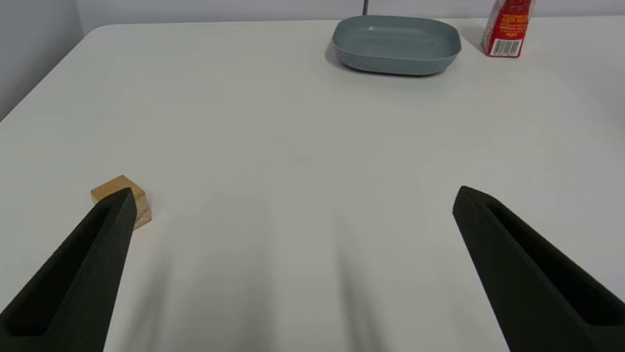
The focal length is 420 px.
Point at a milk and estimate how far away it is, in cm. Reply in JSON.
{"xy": [510, 16], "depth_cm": 44.3}
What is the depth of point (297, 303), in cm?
23.1
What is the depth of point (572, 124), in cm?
36.1
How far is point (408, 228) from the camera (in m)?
0.272
